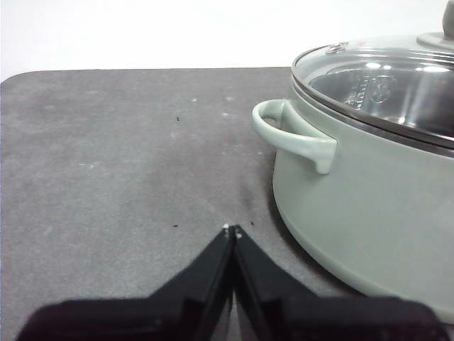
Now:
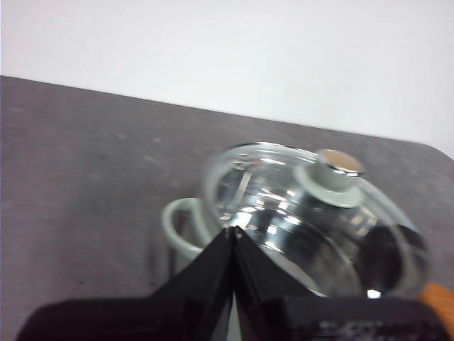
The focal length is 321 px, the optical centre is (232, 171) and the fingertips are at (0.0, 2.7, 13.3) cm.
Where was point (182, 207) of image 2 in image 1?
[270, 111]
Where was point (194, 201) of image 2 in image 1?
[286, 102]
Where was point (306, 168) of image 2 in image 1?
[436, 31]
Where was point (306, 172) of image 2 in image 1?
[436, 35]
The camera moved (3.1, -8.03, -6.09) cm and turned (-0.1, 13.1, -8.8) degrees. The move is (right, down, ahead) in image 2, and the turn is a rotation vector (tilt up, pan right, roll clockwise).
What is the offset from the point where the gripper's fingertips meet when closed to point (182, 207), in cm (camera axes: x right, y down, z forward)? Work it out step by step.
Match in image 1: (270, 111)
Lens distortion: small
Without the rotation = (270, 111) rotated by (0.1, -13.1, 8.8) degrees = (205, 112)
Parallax in y = 112 - 207 = -95 px
Pixels from centre = 112 - 171 = -59 px
Depth = (focal length * move down - pixels from centre * move ahead) / parallax = (321 * (-8.03) - (-59) * (-6.09)) / (-95) = (-2577.63 - 359.31) / (-95) = -2936.94 / (-95) = 30.9 cm
Right of the camera = (x - centre x) * depth / focal length = (182 - 232) * 30.9 / 321 = -4.8 cm
Down from the camera = (y - centre y) * depth / focal length = (207 - 171) * 30.9 / 321 = 3.5 cm
Offset = (right, down, depth) - fingertips = (-4.8, 3.5, 30.9) - (0.0, 2.7, 13.3) = (-4.8, 0.8, 17.6) cm
Is that point where the fingertips would close? no
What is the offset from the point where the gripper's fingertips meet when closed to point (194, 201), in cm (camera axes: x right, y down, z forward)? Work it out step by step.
Match in image 1: (286, 102)
Lens distortion: small
Without the rotation = (286, 102) rotated by (0.1, -13.1, 8.8) degrees = (222, 106)
Parallax in y = 106 - 201 = -95 px
Pixels from centre = 106 - 171 = -65 px
Depth = (focal length * move down - pixels from centre * move ahead) / parallax = (321 * (-8.03) - (-65) * (-6.09)) / (-95) = (-2577.63 - 395.85) / (-95) = -2973.48 / (-95) = 31.3 cm
Right of the camera = (x - centre x) * depth / focal length = (194 - 232) * 31.3 / 321 = -3.7 cm
Down from the camera = (y - centre y) * depth / focal length = (201 - 171) * 31.3 / 321 = 2.9 cm
Offset = (right, down, depth) - fingertips = (-3.7, 2.9, 31.3) - (0.0, 2.7, 13.3) = (-3.7, 0.2, 18.0) cm
Is that point where the fingertips would close? no
